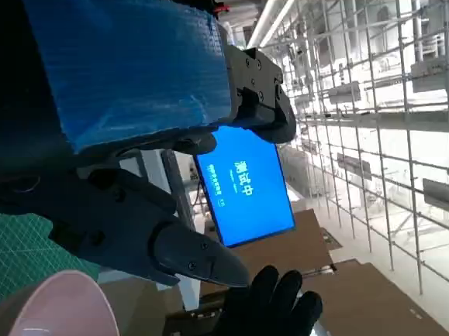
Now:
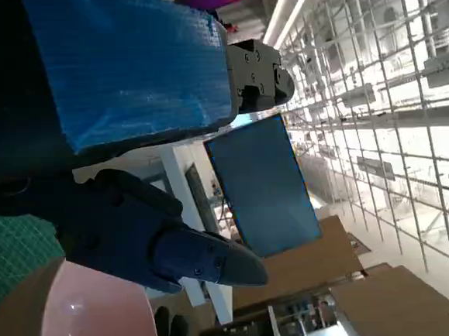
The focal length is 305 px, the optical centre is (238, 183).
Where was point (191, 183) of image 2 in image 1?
[167, 165]
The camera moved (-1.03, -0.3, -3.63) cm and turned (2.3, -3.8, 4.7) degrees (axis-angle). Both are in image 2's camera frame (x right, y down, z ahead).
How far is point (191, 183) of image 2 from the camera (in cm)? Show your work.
Same point in image 1: (167, 165)
Lens distortion: small
Corrected for the turn = (167, 165) rotated by (-2.3, 3.8, -4.7) degrees = (187, 182)
Disparity in x = 187 - 191 = -4 px, too small to triangulate
Depth ~ 118.2 cm
